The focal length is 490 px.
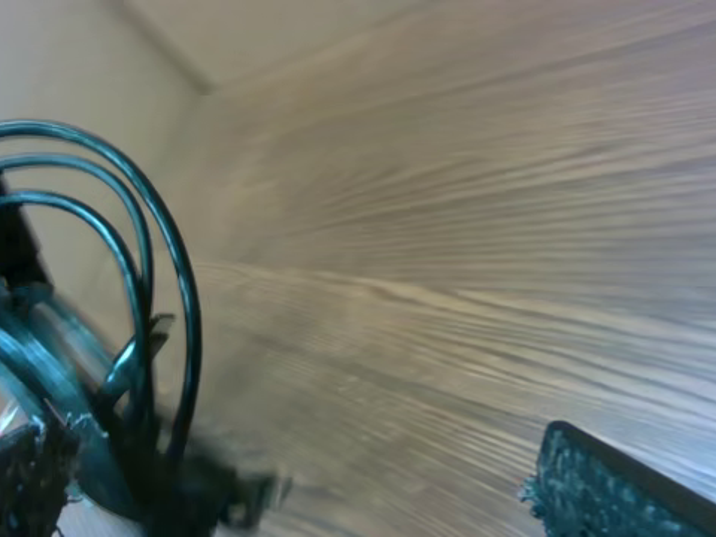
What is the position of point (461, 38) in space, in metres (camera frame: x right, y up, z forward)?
(0.106, 0.239, 0.510)

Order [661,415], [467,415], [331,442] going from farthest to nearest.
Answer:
[331,442] > [467,415] > [661,415]

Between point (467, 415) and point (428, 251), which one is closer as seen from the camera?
point (467, 415)

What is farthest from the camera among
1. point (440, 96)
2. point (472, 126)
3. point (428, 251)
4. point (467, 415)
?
point (440, 96)

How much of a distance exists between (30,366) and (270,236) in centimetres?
41.0

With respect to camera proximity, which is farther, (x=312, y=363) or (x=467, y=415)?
(x=312, y=363)

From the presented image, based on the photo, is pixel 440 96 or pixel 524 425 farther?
pixel 440 96

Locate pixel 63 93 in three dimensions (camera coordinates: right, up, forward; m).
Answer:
(-0.519, 0.310, 0.800)

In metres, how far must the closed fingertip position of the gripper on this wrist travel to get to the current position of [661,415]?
0.224

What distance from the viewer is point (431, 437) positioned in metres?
0.312

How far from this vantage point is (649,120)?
0.334 m

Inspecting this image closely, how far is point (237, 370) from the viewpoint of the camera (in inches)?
18.16

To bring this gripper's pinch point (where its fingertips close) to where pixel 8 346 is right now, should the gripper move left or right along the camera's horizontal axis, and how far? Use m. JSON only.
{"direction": "left", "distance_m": 0.100}

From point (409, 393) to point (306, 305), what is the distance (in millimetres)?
148

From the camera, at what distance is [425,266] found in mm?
386

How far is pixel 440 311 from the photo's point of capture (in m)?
0.357

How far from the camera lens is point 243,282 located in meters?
0.532

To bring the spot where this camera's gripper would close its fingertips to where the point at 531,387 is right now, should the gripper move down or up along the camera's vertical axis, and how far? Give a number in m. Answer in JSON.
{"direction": "down", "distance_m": 0.035}

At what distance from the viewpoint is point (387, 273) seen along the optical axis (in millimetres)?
408

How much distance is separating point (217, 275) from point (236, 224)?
75 millimetres

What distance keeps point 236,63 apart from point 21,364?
0.824m

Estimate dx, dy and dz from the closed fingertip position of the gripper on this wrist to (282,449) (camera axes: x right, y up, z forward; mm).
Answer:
(-51, -109, 286)

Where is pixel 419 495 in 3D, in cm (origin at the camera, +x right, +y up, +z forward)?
(3.7, -13.8, 29.9)

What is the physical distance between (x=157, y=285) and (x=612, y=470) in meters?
0.674

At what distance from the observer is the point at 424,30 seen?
1.849 ft

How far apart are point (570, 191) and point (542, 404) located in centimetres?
14.7

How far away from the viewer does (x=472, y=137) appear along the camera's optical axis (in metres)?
0.426
